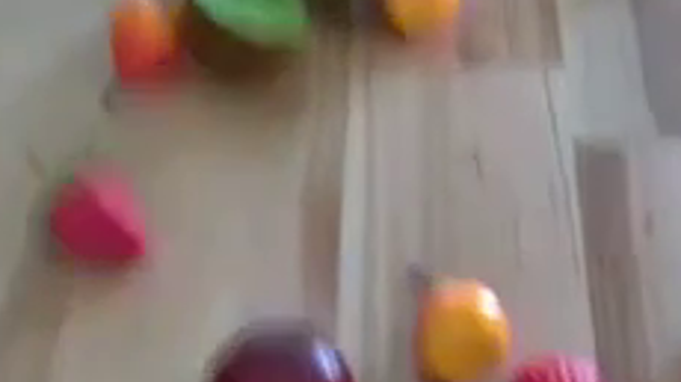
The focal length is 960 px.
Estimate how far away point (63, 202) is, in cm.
33.1
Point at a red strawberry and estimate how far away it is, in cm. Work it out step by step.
Location: (99, 226)
Opposite edges: (48, 219), (143, 219)
Size in the image = 143 - 48 = 95 px
Physical size ≈ 3.2 cm
Distance = focal length × physical size / size in the image = 960 × 3.2 / 95 = 32.3 cm
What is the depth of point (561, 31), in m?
0.404
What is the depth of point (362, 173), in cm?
36.6
